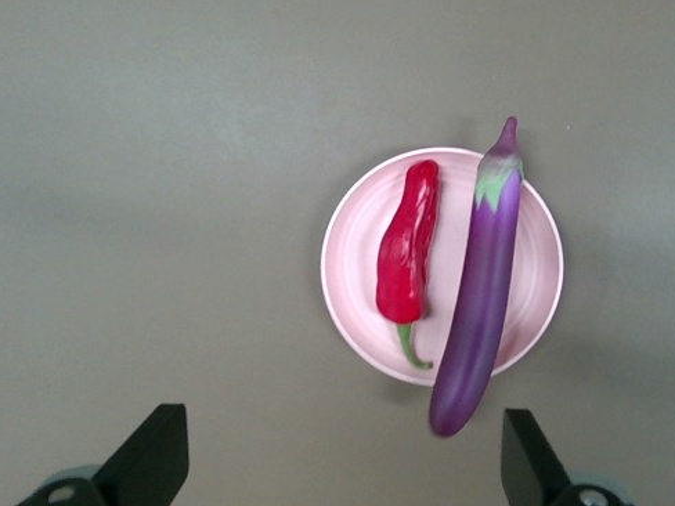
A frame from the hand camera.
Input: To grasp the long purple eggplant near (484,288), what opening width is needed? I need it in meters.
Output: 0.037 meters
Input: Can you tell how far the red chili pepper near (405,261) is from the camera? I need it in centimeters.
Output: 42.9 centimeters
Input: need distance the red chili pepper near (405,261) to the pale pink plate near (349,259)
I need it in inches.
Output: 2.2 inches
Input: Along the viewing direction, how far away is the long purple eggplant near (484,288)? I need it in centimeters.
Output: 40.7 centimeters
